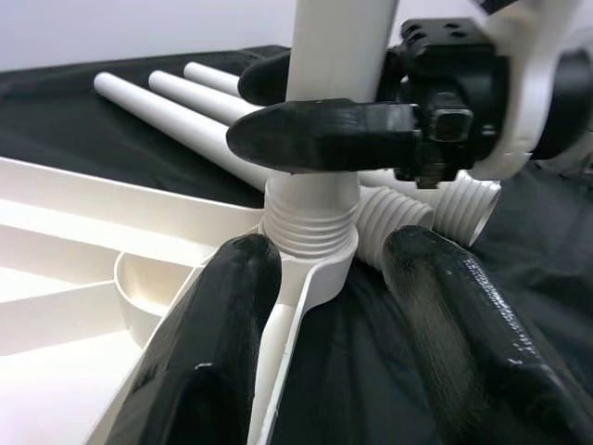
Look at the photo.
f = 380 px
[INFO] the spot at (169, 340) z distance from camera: 6 cm
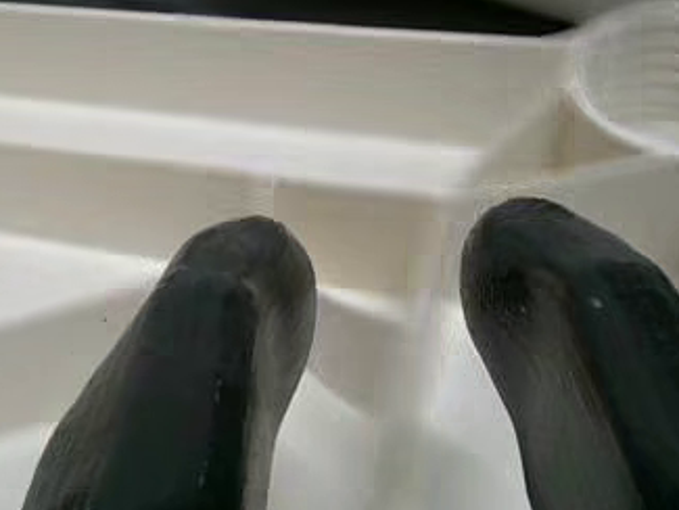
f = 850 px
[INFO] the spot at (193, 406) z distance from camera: 6 cm
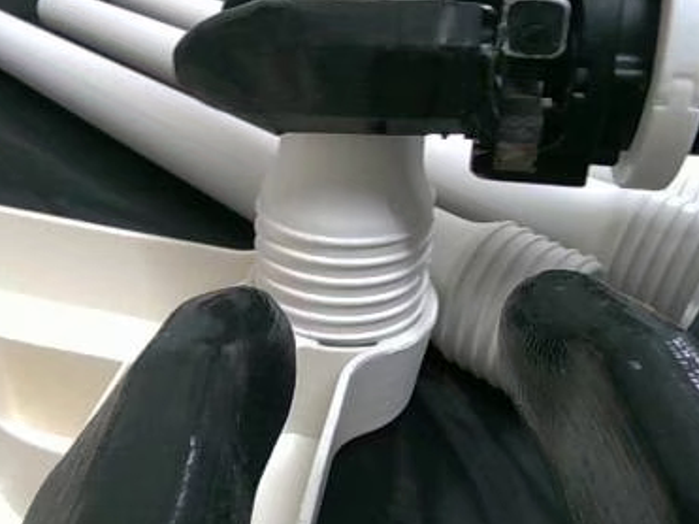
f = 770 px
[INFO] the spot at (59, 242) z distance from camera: 25 cm
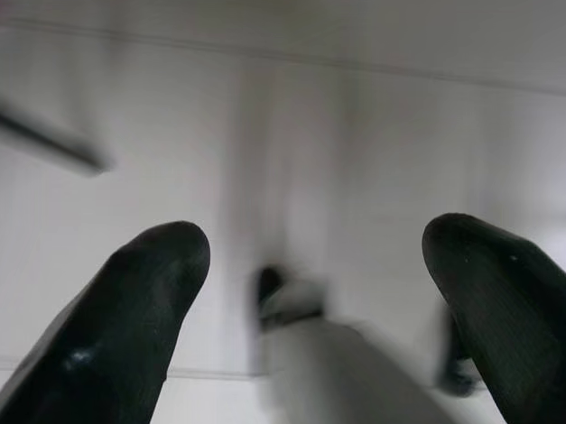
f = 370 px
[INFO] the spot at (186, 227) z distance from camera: 10 cm
